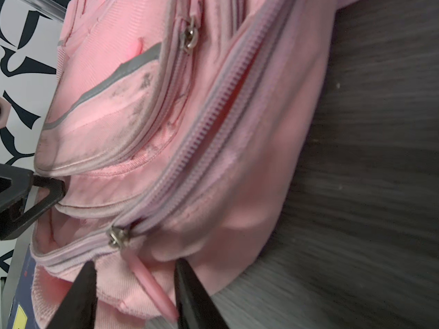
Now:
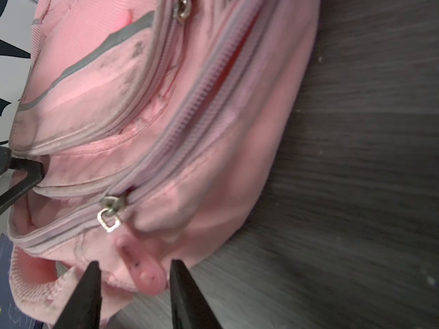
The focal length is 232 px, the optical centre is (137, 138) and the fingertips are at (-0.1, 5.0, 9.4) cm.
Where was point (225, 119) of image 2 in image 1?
[225, 160]
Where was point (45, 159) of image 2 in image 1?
[66, 177]
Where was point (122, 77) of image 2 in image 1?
[131, 107]
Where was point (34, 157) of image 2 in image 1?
[55, 177]
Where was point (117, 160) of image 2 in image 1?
[128, 186]
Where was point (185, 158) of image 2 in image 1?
[187, 196]
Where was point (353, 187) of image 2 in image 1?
[376, 228]
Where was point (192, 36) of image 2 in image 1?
[200, 65]
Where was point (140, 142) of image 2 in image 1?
[150, 171]
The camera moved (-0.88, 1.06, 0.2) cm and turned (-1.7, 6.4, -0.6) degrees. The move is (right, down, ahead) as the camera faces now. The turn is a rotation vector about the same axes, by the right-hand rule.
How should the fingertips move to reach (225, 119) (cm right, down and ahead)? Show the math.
Match in image 1: (225, 160)
Lens distortion: small
Corrected for the turn = (225, 160) rotated by (1.7, -6.4, 0.6) degrees = (196, 153)
Parallax in y = 153 - 119 = 34 px
Pixels from centre = 153 - 138 = 15 px
Depth = (focal length · move down - pixels from centre · move ahead) / parallax = (232 · 1.06 - 15 · 0.2) / 34 = (245.92 - 3) / 34 = 242.92 / 34 = 7.1 cm
Right of the camera = (x - centre x) · depth / focal length = (225 - 137) · 7.1 / 232 = 2.7 cm
Down from the camera = (y - centre y) · depth / focal length = (119 - 138) · 7.1 / 232 = -0.6 cm
From the fingertips = (right, down, depth) - fingertips = (2.7, -0.6, 7.1) - (-0.1, 5.0, 9.4) = (2.8, -5.6, -2.3) cm
Would closing now pinch that exact spot? no
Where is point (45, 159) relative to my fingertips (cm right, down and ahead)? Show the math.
Match in image 1: (66, 177)
Lens distortion: small, but non-square pixels can throw off triangulation
Depth ≈ 20.4 cm
Right of the camera = (x - centre x) · depth / focal length = (45 - 137) · 20.4 / 232 = -8.1 cm
Down from the camera = (y - centre y) · depth / focal length = (159 - 138) · 20.4 / 232 = 1.8 cm
From the fingertips = (right, down, depth) - fingertips = (-8.1, 1.8, 20.4) - (-0.1, 5.0, 9.4) = (-8.0, -3.2, 11.0) cm
Would closing now pinch that exact spot? no
